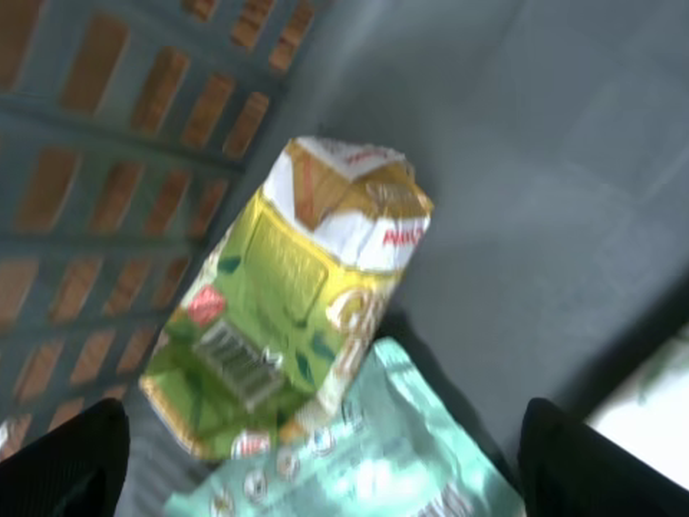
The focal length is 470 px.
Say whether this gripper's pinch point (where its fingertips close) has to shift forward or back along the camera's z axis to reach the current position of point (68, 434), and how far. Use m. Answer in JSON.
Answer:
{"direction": "back", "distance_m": 0.023}

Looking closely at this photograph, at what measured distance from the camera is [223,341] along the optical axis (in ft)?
0.622

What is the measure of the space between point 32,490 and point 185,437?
0.110 metres

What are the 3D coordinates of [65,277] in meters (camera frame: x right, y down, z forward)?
(-0.092, 0.006, 0.148)

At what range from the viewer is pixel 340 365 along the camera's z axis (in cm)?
16.5

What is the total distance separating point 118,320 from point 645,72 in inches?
8.47

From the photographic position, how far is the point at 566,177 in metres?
0.176

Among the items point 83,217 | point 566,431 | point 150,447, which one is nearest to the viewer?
point 566,431

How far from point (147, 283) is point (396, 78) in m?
0.131

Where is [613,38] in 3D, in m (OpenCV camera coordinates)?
(0.094, -0.078, 0.169)

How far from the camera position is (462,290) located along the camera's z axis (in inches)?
7.48

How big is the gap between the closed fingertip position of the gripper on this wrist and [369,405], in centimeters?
9.5

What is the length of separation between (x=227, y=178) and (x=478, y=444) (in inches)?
5.81

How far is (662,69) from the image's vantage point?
165mm

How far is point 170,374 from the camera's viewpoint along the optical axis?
0.178m

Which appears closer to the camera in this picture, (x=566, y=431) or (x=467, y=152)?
(x=566, y=431)

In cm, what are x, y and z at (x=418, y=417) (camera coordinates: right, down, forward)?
(2.8, 6.1, 18.1)

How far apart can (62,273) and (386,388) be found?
124 mm

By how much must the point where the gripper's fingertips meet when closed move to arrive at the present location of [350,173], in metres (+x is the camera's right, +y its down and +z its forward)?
(0.009, -0.060, 0.049)

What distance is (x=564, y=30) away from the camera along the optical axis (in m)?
0.173

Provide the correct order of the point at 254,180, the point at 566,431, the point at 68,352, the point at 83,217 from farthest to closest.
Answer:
the point at 254,180 > the point at 68,352 > the point at 83,217 > the point at 566,431

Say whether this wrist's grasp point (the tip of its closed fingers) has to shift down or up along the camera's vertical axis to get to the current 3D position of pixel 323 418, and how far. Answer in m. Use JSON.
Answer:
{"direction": "down", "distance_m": 0.027}

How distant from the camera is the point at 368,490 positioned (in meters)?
0.180

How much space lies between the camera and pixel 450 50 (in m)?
0.185

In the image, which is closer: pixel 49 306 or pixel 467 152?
pixel 49 306

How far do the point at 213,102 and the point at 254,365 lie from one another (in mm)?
101

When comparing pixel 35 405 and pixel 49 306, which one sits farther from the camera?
pixel 35 405
